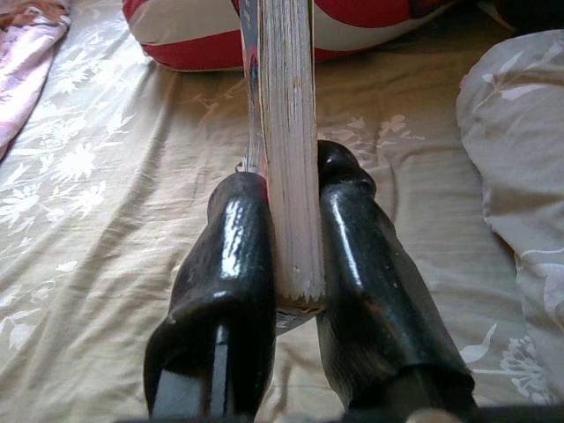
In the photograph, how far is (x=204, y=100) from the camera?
2.131ft

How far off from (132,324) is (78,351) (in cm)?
6.3

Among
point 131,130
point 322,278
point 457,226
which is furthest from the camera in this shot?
point 131,130

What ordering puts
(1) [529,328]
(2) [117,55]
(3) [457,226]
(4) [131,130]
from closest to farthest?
(1) [529,328]
(3) [457,226]
(4) [131,130]
(2) [117,55]

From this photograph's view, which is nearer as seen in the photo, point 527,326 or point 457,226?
point 527,326

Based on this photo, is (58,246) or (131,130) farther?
(131,130)

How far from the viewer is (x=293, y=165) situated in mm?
69

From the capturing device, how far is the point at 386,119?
527 millimetres

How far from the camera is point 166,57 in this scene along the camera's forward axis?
0.65 meters

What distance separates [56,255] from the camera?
1.606 ft

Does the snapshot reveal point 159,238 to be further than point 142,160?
No

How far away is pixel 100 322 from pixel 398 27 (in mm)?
597

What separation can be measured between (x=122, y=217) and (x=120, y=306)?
0.457 ft

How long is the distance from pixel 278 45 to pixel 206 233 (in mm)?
43

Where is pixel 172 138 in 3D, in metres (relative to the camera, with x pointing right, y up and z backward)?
(-0.181, 0.118, -0.600)

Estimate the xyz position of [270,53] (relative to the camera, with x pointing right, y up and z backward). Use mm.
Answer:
(-2, 33, -75)

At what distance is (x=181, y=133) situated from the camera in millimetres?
606

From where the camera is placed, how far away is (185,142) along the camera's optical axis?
58.9 centimetres

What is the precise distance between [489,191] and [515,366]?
0.17 meters

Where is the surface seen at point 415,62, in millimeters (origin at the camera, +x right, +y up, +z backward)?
(222, 238, -568)

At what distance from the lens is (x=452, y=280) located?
361mm

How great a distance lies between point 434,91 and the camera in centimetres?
53.1

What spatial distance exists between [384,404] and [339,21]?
568mm
